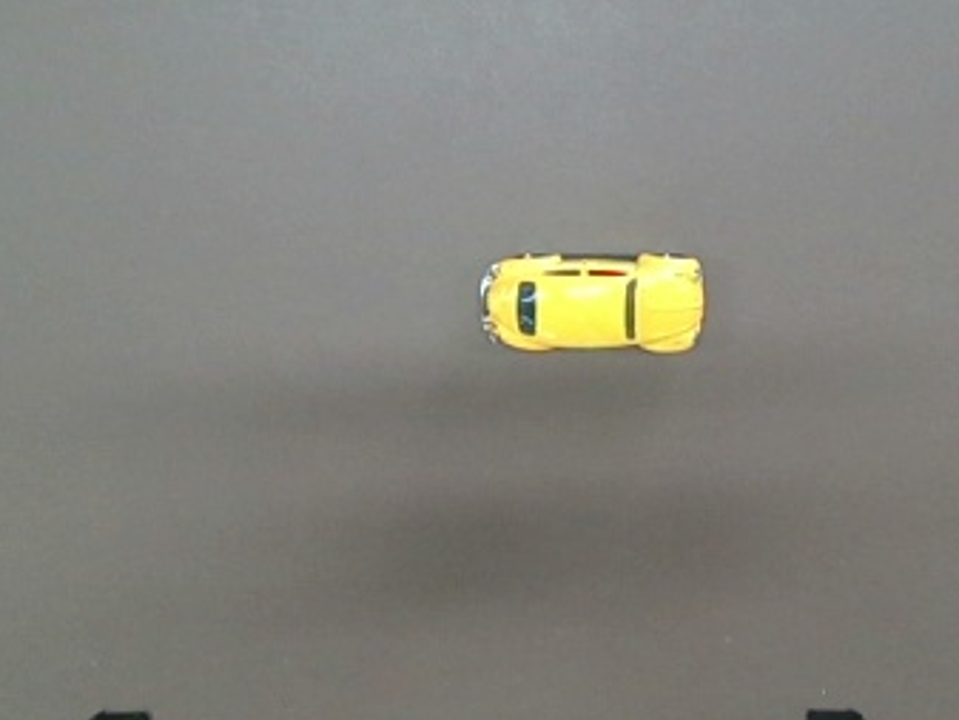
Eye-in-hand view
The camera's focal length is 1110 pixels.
* **the yellow beetle car - width:** 0.046 m
* **the yellow beetle car estimated length:** 0.108 m
* **measured depth of the yellow beetle car:** 0.528 m
